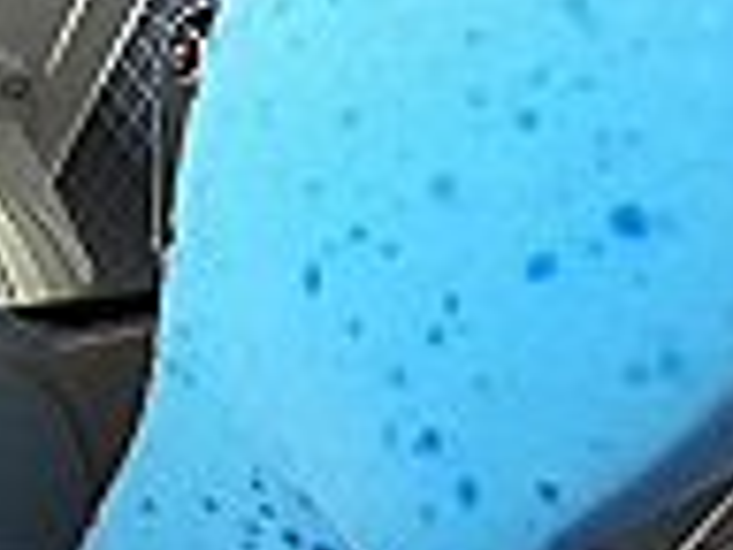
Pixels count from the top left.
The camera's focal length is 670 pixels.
<question>Can you tell how far the surface at [87, 179] is from the camera?
A. 1058.4 centimeters B. 238.5 centimeters C. 113.2 centimeters D. 502.4 centimeters</question>
<answer>C.</answer>
<question>The surface at [118, 217] to the surface at [41, 26], how far?
A. 45.4 centimeters B. 32.0 centimeters</question>
<answer>B.</answer>
<question>Camera-to-surface at [41, 26] range?
A. 28.7 centimeters B. 99.0 centimeters C. 53.3 centimeters</question>
<answer>B.</answer>
<question>distance from the surface at [64, 80] to the surface at [87, 179]?
A. 4.8 centimeters B. 9.1 centimeters C. 17.1 centimeters</question>
<answer>C.</answer>
<question>Give me the depth of the surface at [3, 454].
A. 16.5 centimeters B. 8.9 centimeters</question>
<answer>A.</answer>
<question>Estimate the distance that separates the surface at [11, 133] and the surface at [3, 454].
A. 99.8 centimeters B. 25.1 centimeters C. 199.0 centimeters D. 50.1 centimeters</question>
<answer>A.</answer>
<question>Tell me how far into the scene the surface at [11, 42] sits, measured from the camera.
A. 97.1 centimeters B. 158.9 centimeters C. 260.0 centimeters</question>
<answer>A.</answer>
